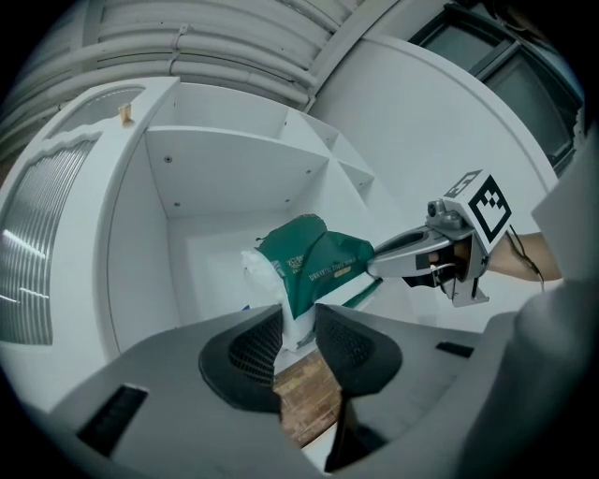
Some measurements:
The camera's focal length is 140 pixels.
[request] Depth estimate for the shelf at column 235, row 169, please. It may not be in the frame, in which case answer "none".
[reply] 26.5 cm
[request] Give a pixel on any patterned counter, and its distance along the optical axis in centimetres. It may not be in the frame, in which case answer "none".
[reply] none
